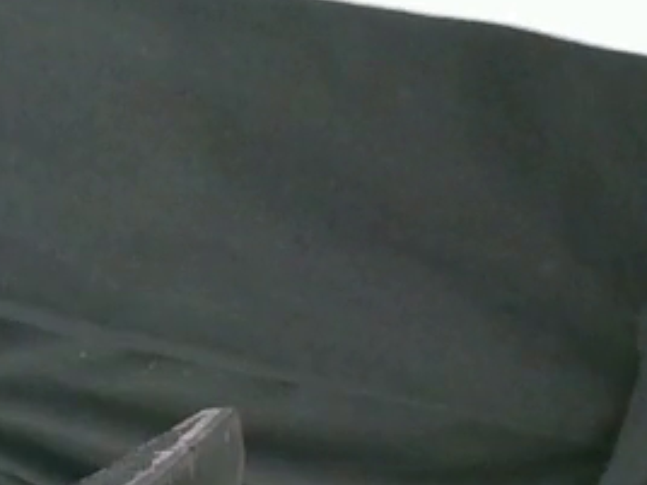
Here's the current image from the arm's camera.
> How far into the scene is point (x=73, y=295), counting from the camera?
31.0 cm
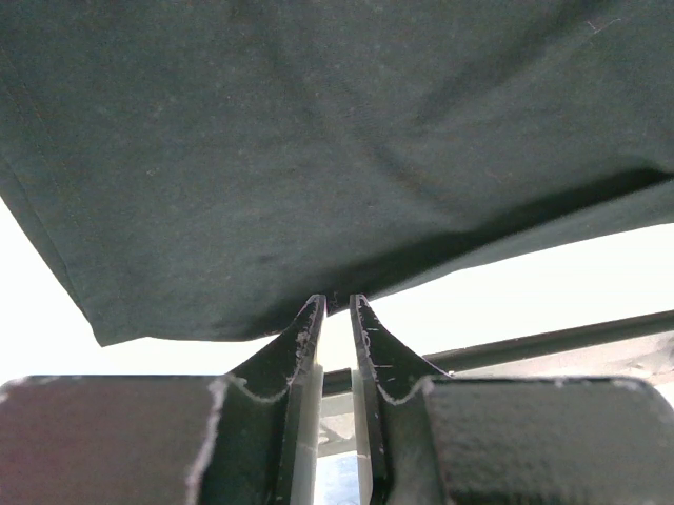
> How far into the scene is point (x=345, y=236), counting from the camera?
24.5 cm
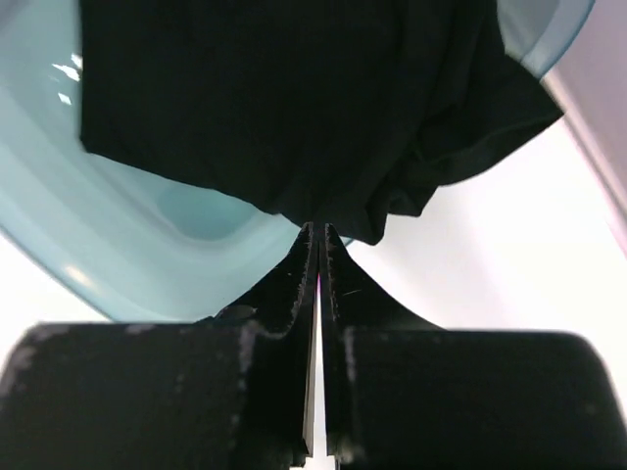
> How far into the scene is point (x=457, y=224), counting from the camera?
30.0 cm
